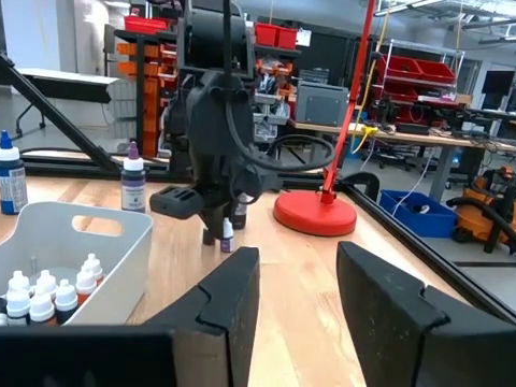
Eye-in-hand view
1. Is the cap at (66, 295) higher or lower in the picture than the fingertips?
lower
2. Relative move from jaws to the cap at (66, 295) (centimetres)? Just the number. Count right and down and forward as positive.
-18.0, +12.5, +14.8
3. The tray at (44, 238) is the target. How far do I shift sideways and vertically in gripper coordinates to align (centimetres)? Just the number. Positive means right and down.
-24.6, +11.4
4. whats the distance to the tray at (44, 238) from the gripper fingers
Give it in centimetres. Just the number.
35.6
